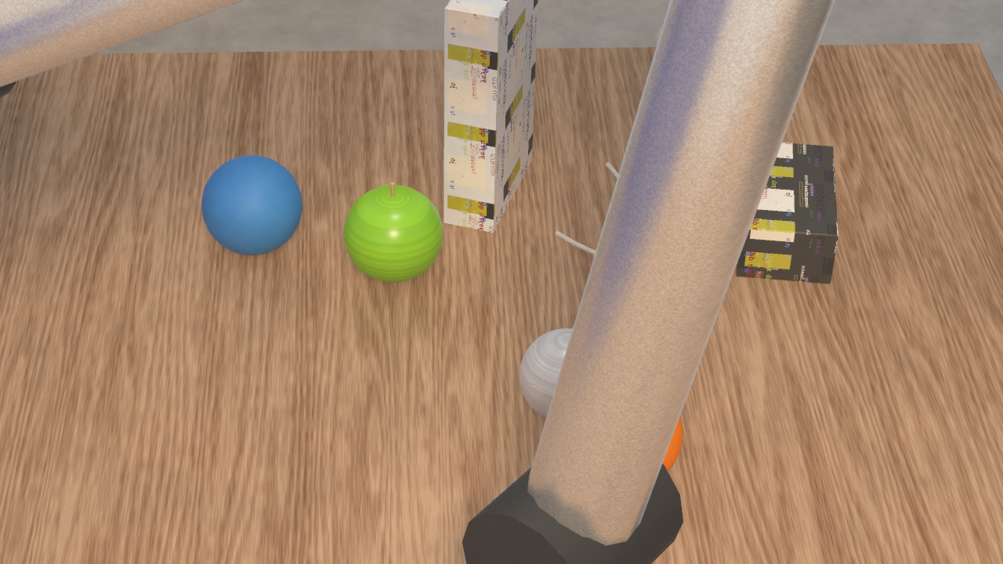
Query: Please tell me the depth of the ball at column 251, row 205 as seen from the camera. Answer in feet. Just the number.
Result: 4.0
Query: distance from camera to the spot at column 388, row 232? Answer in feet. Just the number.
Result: 4.0
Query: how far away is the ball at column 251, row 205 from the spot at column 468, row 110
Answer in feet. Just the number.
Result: 0.5
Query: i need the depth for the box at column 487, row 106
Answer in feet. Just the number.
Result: 4.1
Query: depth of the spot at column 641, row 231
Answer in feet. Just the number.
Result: 2.5
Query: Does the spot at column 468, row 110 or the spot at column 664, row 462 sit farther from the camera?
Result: spot at column 468, row 110
